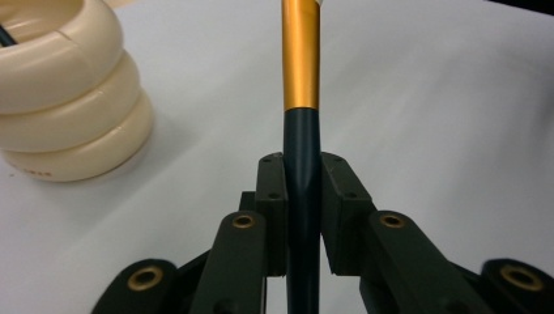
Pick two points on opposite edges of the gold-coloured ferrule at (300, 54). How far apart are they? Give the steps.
Physical size ~ 1.3 cm
Opposite edges: (282, 54), (319, 54)
Size in pixels = 319 - 282 = 37 px
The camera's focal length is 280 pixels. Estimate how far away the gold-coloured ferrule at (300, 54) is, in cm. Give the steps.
Depth = focal length * physical size / size in pixels = 280 * 1.3 / 37 = 9.8 cm
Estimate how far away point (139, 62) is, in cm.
29.7
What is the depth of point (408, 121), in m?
0.259
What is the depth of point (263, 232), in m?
0.066
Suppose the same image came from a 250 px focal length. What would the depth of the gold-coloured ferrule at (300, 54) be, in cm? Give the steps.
Depth = focal length * physical size / size in pixels = 250 * 1.3 / 37 = 8.8 cm
